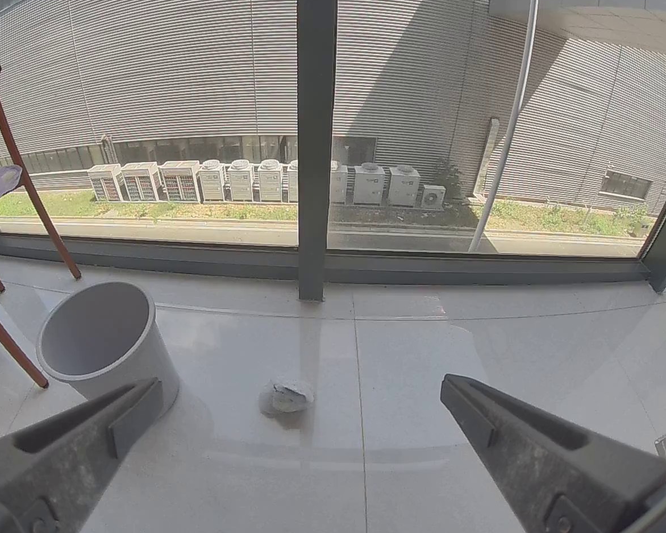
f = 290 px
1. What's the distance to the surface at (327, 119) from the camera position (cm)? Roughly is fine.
It's roughly 50 cm from the lens.
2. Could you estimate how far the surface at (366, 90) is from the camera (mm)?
The depth is 616 mm.
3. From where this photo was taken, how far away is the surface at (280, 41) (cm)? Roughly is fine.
Roughly 53 cm.
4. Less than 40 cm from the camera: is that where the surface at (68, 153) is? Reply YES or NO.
NO.
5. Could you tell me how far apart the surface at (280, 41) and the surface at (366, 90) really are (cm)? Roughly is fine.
About 23 cm.
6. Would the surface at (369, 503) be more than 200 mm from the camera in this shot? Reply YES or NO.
YES.
